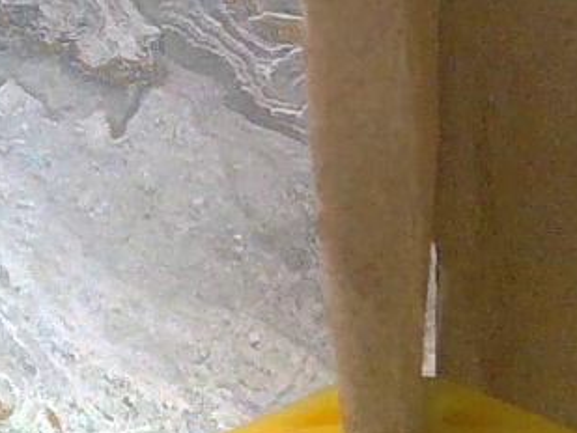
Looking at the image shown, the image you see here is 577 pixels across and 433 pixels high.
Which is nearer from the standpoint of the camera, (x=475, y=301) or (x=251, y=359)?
(x=475, y=301)

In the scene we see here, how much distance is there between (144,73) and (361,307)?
0.346ft

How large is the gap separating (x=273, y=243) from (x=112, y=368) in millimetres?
45

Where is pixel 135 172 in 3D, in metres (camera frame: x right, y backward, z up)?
(-0.030, -0.150, 0.009)

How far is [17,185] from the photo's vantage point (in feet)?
0.532

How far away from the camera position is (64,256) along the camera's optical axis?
0.524ft

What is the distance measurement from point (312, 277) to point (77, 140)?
57 millimetres

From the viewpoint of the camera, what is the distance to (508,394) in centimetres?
12.3

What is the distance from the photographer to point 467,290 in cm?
12.2

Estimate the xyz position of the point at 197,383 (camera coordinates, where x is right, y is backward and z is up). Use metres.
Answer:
(-0.017, -0.151, -0.033)

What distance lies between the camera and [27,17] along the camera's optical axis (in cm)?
15.6

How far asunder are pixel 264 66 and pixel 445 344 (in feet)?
0.197

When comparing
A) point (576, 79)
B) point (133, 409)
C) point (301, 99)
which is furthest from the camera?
point (133, 409)

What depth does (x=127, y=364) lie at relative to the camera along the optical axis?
15.7 centimetres

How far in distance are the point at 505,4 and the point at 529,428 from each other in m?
0.068

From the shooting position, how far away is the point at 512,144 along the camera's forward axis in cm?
11.6

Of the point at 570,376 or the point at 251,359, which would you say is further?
the point at 251,359

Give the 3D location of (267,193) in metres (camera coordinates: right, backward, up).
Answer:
(-0.004, -0.140, 0.005)

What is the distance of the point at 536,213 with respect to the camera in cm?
11.7

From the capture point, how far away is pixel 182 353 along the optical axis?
5.96 inches

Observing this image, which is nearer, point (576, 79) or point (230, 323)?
point (576, 79)

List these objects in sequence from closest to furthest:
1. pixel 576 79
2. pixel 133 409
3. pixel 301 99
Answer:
pixel 576 79 → pixel 301 99 → pixel 133 409
